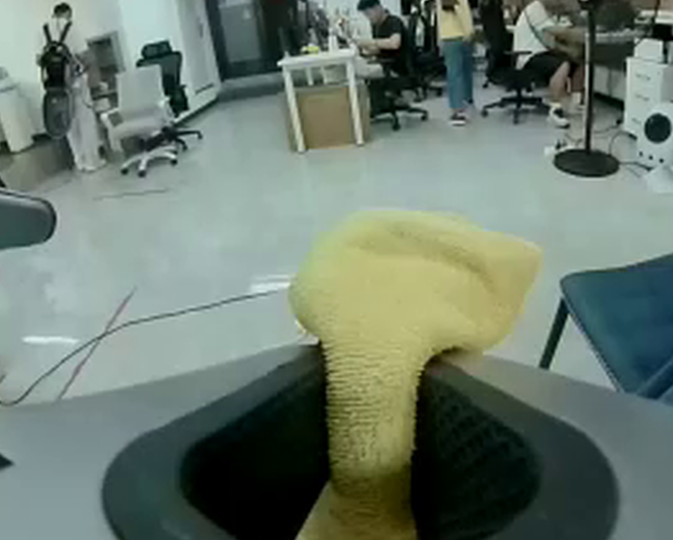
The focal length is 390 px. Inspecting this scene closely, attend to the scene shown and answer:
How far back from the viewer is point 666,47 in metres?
1.693

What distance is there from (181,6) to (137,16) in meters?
1.071

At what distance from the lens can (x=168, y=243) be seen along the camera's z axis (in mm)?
2213

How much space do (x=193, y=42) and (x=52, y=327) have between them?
460.3cm

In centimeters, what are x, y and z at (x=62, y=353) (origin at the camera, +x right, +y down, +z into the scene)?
(-118.0, 42.4, 157.8)

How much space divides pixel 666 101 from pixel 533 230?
144.0cm

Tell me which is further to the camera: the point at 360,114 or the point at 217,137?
the point at 217,137

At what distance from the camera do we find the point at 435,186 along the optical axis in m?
2.272

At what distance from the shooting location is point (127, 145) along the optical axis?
3.772 meters

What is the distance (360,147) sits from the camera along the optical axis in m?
3.017

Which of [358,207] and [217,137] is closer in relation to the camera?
[358,207]

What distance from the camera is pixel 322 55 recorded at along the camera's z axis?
8.810 ft

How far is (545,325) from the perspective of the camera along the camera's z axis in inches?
50.74

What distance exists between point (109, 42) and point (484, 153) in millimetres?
3912

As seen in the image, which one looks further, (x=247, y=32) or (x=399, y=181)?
(x=247, y=32)

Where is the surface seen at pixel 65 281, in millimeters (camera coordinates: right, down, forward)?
(-1517, 143, 2019)

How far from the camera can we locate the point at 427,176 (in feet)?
7.847
